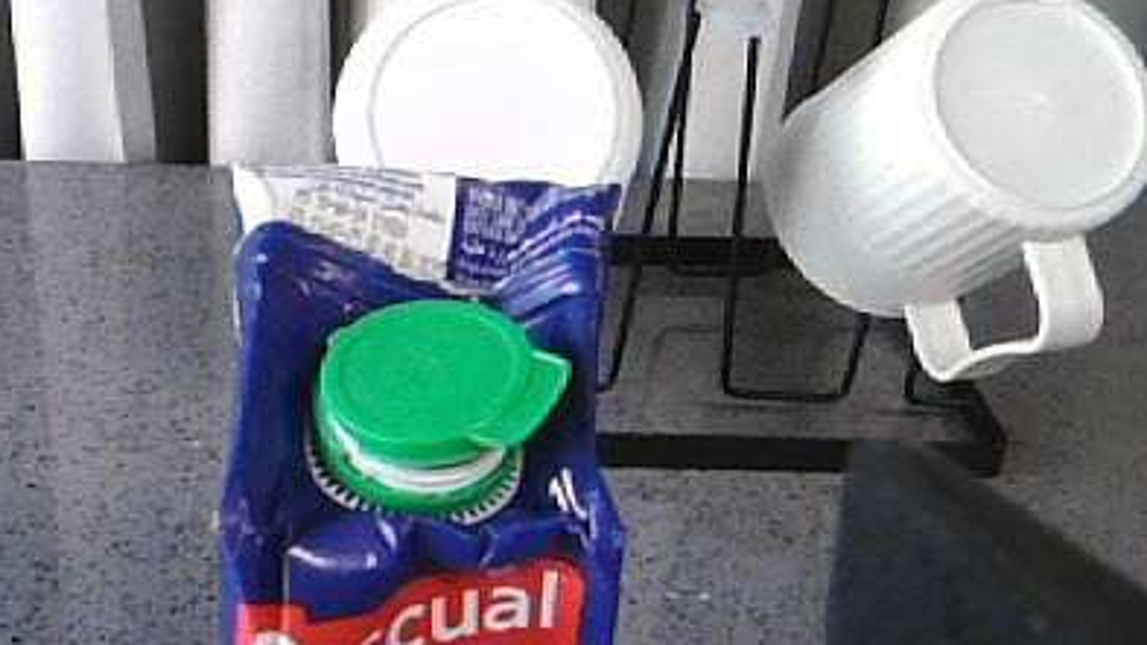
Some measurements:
gripper aperture needed for the cup at (993, 135)? Answer: 0.113 m.
